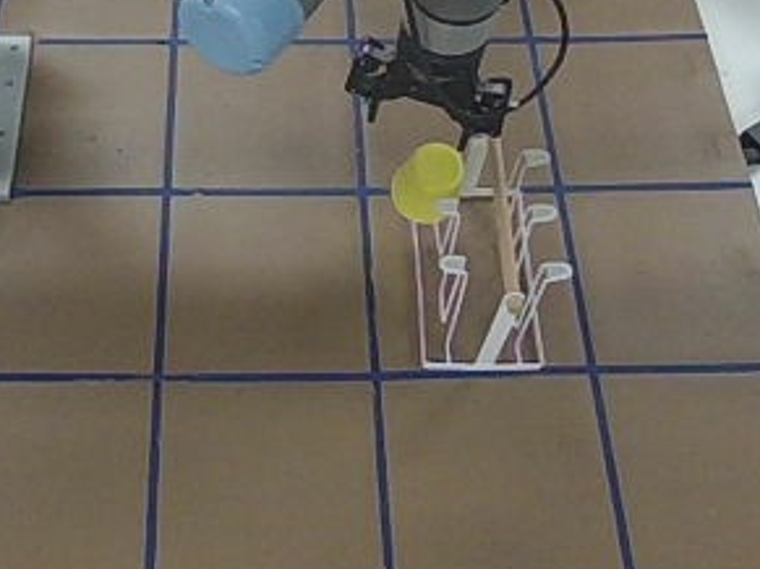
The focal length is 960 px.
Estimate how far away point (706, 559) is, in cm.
96.0
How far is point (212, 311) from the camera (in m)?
1.102
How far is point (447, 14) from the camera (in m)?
0.733
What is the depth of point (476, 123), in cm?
89.5
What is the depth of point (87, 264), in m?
1.137
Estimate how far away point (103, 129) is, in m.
1.227
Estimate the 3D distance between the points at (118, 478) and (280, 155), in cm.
44.6
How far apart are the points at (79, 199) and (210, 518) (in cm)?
42.2
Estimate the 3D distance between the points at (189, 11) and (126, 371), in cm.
52.4
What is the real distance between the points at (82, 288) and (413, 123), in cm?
46.6
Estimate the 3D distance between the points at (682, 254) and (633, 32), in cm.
34.3
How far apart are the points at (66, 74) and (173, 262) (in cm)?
32.2
